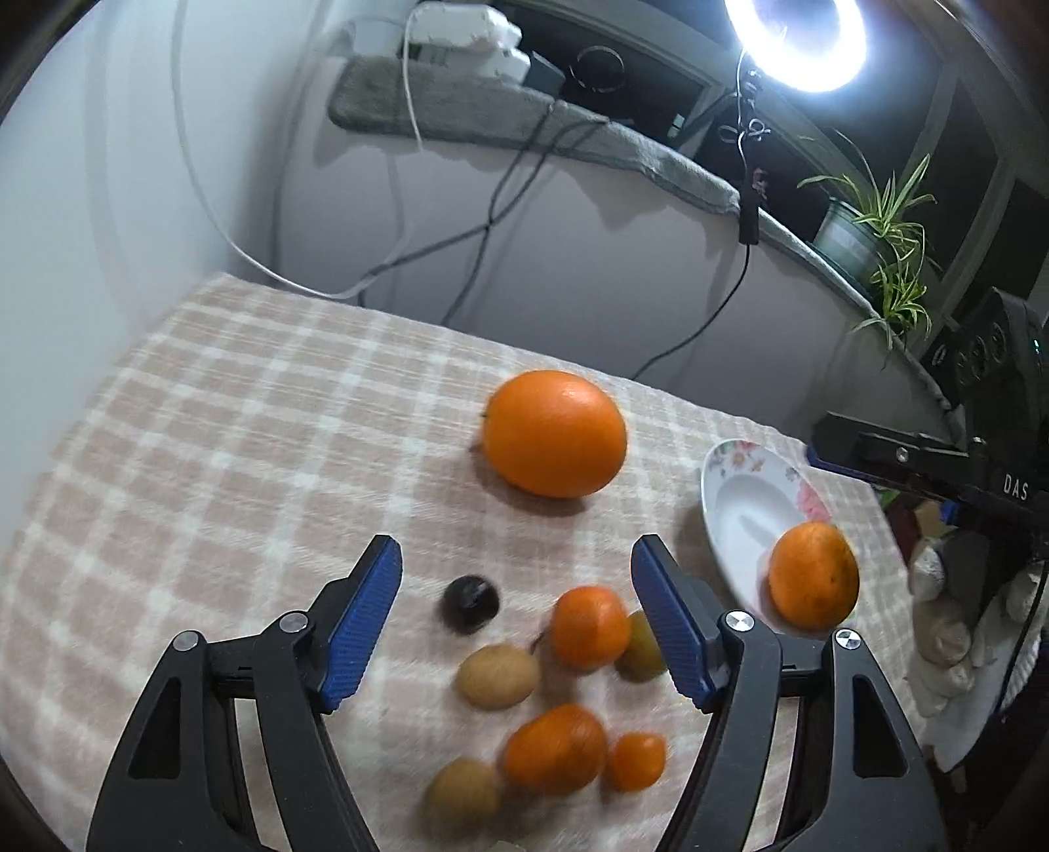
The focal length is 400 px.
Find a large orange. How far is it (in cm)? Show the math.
Position in the image: (554, 432)
Edges: (482, 423), (627, 445)
Apparent span = sqrt((627 - 482)^2 + (445 - 423)^2) = 147 px
Physical span ≈ 7.3 cm
Distance from the camera = focal length * physical span / apparent span = 400 * 7.3 / 147 = 19.9 cm
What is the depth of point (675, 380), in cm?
53.0
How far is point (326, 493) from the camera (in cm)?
17.3
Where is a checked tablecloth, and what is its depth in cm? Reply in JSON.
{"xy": [261, 426], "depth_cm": 18.0}
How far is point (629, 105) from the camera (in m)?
0.350
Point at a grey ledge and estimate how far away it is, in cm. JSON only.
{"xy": [524, 124], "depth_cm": 29.2}
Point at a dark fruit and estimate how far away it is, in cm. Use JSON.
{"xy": [471, 602], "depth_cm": 14.7}
